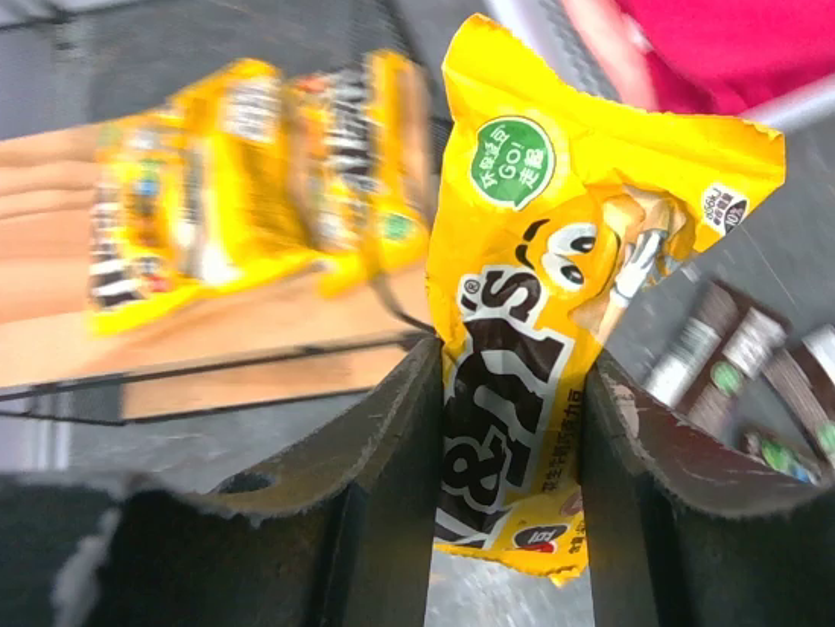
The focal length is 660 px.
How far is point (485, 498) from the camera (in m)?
0.129
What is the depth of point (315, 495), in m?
0.065
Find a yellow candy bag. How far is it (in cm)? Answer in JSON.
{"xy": [593, 187], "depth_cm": 11.0}
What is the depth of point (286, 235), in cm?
32.4
